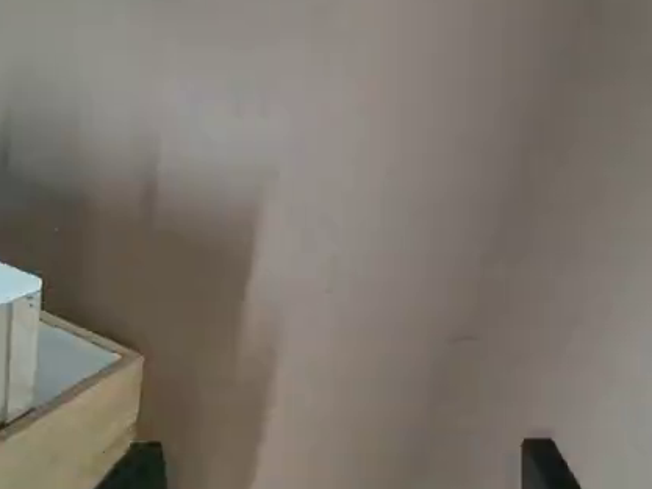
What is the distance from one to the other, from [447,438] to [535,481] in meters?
0.382

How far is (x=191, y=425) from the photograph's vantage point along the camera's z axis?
59.5 cm

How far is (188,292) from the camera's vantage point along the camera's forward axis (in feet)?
1.826

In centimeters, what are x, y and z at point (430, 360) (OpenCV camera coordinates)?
(8.3, 9.1, 47.6)

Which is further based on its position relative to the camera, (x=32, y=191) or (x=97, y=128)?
(x=32, y=191)

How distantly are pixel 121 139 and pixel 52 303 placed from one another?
0.646 feet

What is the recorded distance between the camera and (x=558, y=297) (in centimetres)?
42.2

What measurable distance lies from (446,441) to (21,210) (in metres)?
0.456

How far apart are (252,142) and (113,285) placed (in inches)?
8.25

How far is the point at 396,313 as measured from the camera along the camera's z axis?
47.8 centimetres

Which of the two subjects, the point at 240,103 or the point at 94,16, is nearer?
the point at 240,103

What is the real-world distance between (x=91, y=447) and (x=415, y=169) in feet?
1.248

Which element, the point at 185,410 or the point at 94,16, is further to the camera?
the point at 185,410

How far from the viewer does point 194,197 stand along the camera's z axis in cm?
52.7

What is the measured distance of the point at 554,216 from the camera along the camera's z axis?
40.9cm

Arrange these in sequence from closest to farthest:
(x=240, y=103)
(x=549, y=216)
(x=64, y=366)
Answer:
(x=549, y=216) < (x=240, y=103) < (x=64, y=366)

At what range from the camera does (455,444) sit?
0.485m

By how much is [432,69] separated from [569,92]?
9.5cm

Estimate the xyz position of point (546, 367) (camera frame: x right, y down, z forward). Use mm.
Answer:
(164, 92, 438)

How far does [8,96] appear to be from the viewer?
58.4cm

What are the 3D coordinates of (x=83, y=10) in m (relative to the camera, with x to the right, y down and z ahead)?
(-0.204, -0.199, 0.525)

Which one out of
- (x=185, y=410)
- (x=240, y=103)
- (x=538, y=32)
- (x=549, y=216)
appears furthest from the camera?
(x=185, y=410)

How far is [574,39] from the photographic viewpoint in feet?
1.233
